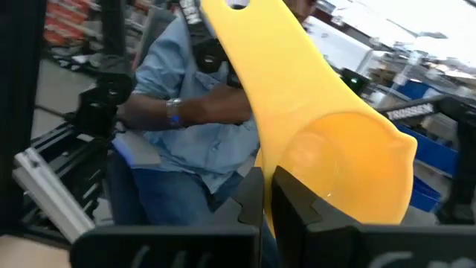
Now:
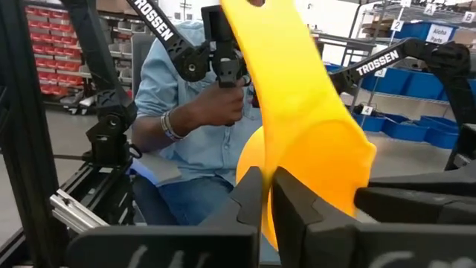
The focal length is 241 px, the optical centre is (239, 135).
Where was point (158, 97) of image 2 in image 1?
[161, 79]
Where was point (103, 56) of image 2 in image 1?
[121, 19]
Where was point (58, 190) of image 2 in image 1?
[27, 149]
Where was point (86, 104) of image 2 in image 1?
[79, 61]
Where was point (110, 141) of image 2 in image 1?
[102, 109]
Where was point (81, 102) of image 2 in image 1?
[74, 57]
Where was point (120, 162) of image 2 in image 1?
[104, 134]
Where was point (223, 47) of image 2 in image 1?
hidden
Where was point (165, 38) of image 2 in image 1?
[189, 21]
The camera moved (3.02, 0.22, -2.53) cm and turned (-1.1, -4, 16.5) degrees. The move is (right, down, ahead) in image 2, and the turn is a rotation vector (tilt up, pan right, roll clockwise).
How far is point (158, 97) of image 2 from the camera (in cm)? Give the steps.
In image 1: (161, 79)
Lens distortion: small
With the camera's turn undone = (161, 79) rotated by (1.1, 4, -16.5) degrees = (166, 97)
Parallax in x = 166 − 158 = 8 px, too small to triangulate
Depth ≈ 71.3 cm
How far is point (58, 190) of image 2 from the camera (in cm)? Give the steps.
In image 1: (27, 149)
Lens distortion: small
With the camera's turn undone = (27, 149) rotated by (1.1, 4, -16.5) degrees = (67, 198)
Parallax in x = 67 − 58 = 9 px, too small to triangulate
Depth ≈ 28.9 cm
